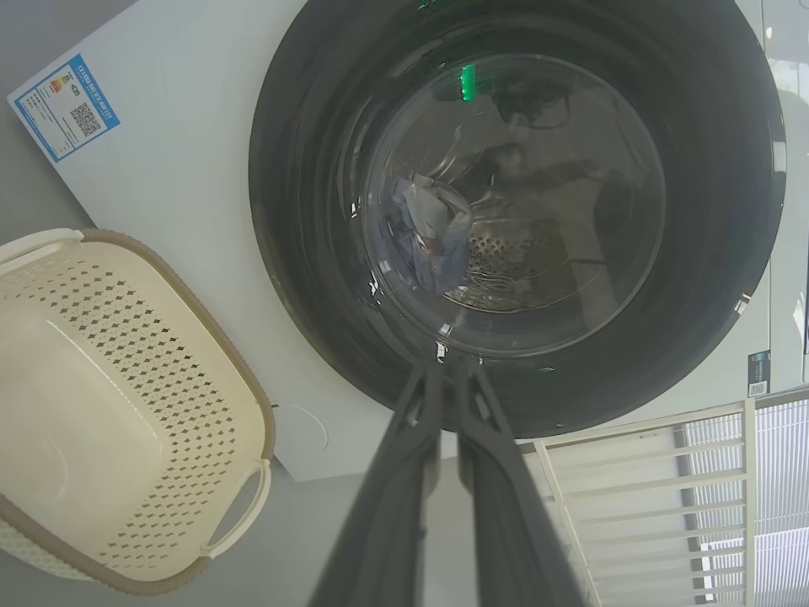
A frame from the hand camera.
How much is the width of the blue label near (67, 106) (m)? About 0.067 m, judging by the image.
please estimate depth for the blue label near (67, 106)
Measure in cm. It's roughly 36.8 cm from the lens.
